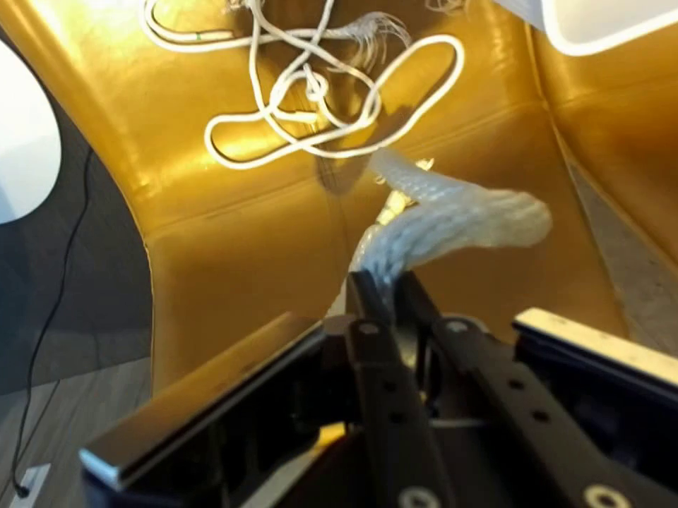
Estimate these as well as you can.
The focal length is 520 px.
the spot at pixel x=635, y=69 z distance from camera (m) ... 0.488
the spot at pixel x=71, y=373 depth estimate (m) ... 1.708
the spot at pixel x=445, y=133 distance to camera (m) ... 0.508
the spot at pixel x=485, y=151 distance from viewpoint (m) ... 0.487
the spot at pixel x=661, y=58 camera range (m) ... 0.485
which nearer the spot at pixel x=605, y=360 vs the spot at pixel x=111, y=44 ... spot at pixel x=605, y=360
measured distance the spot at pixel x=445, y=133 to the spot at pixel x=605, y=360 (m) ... 0.418
